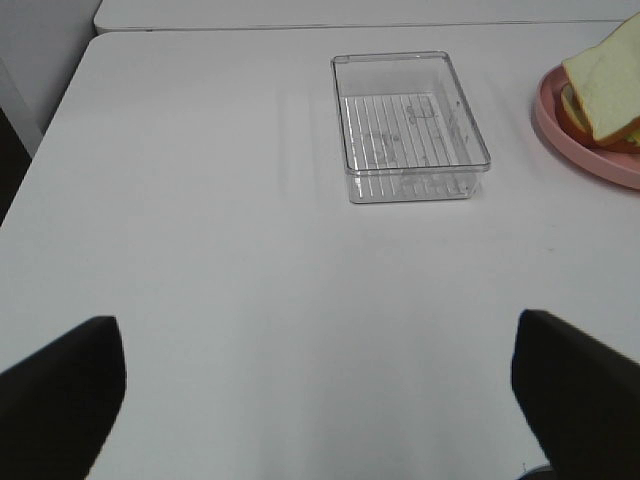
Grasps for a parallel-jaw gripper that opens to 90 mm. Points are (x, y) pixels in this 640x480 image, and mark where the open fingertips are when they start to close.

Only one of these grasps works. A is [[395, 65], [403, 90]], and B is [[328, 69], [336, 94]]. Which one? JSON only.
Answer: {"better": "A", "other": "off_balance"}

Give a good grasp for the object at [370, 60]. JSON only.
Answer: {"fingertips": [[429, 111], [476, 112]]}

